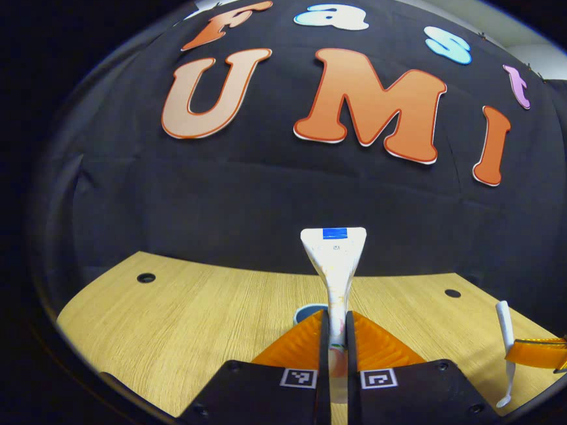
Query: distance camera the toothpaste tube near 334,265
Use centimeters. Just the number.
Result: 14.0
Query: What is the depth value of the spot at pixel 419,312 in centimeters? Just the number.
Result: 36.4
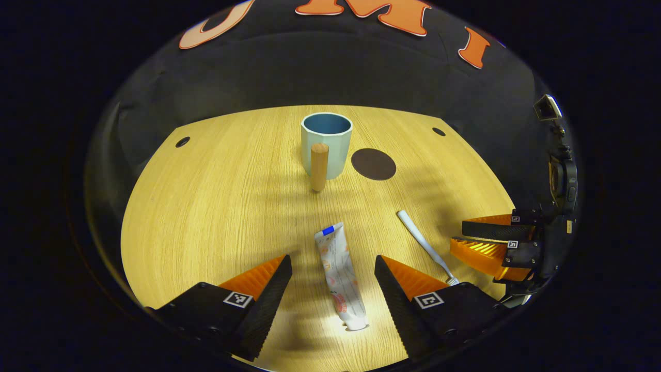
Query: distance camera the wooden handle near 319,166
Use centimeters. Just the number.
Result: 19.4
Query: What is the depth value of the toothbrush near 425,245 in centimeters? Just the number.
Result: 19.8
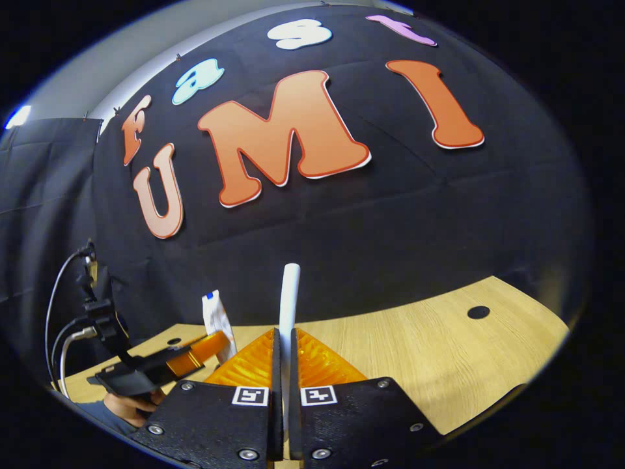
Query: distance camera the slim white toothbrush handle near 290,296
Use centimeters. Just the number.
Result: 14.4
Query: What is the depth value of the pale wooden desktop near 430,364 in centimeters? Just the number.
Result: 21.5
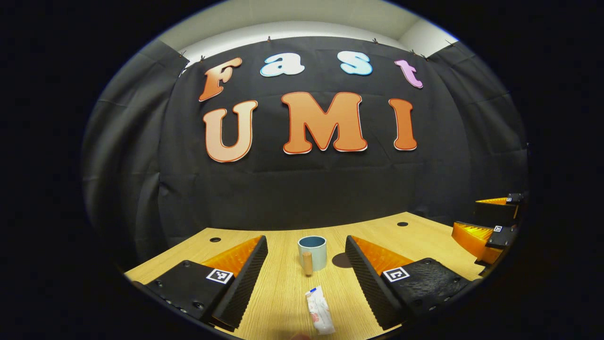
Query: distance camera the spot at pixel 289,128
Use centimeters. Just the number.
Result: 64.9
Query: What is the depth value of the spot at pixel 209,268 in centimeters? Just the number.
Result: 6.3
